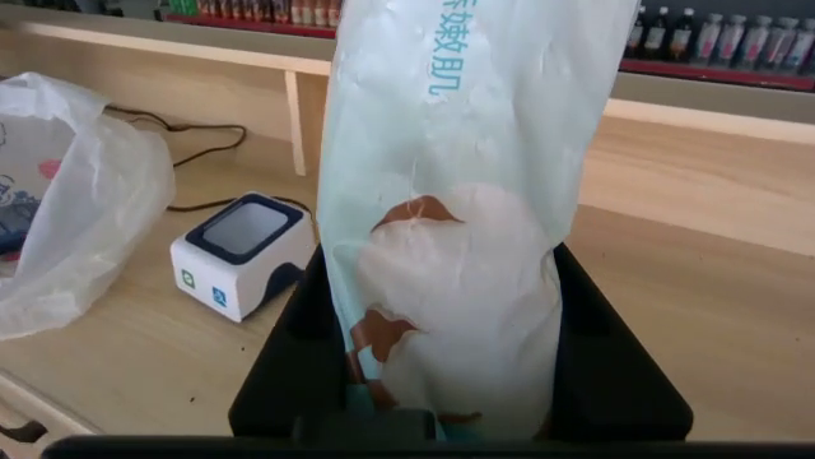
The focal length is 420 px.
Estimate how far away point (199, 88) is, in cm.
77.4
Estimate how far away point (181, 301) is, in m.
0.41
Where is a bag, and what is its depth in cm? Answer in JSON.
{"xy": [94, 203], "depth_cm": 38.7}
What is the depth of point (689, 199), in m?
0.52
